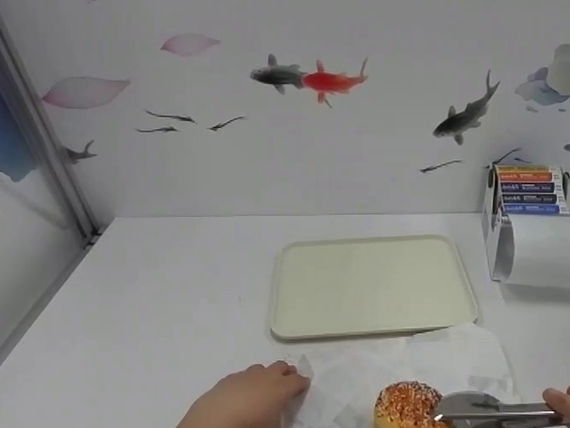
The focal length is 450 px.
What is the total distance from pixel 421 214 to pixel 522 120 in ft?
0.814

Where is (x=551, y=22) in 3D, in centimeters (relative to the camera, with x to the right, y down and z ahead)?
(40.7, -29.7, 65.2)

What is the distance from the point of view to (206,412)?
1.420 feet

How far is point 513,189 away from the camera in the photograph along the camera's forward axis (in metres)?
0.680

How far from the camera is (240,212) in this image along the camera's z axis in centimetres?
91.2

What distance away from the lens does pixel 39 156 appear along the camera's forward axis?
0.880 meters

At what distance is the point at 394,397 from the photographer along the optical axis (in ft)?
1.551

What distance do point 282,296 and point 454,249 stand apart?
12.11 inches

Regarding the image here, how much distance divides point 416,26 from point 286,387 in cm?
56.7

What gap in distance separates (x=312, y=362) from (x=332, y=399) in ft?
0.216

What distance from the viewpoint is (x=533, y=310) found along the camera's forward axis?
616 mm

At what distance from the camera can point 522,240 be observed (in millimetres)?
601

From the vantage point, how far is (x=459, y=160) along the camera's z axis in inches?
31.33

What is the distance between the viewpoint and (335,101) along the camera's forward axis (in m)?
0.781

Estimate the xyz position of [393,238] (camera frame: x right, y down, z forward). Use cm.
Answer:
(19.7, 4.3, 80.2)

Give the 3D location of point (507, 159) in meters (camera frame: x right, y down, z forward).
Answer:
(0.406, -0.102, 0.775)

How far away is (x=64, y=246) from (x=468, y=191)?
0.786m
